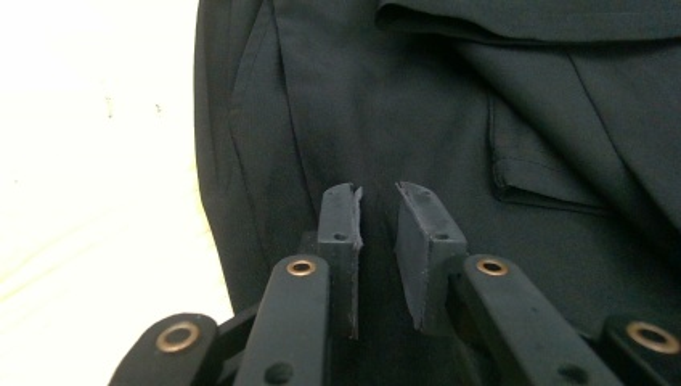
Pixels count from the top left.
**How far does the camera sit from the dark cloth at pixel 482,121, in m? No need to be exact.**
0.15 m

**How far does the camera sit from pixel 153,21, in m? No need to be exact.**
0.20 m

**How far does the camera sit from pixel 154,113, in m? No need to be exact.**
0.17 m

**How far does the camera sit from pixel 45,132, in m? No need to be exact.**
0.16 m

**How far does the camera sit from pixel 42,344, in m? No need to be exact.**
0.12 m

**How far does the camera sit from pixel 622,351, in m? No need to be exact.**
0.05 m

